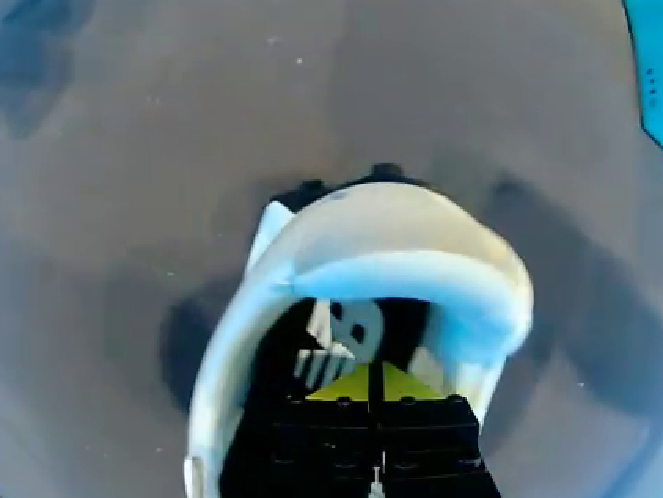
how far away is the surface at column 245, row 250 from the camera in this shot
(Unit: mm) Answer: 160
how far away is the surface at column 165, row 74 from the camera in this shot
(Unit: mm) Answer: 152
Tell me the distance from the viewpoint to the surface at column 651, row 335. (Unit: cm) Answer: 19.9
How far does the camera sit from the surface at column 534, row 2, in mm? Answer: 176
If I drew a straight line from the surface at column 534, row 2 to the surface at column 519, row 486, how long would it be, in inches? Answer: 15.9
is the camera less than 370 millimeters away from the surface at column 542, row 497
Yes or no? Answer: Yes
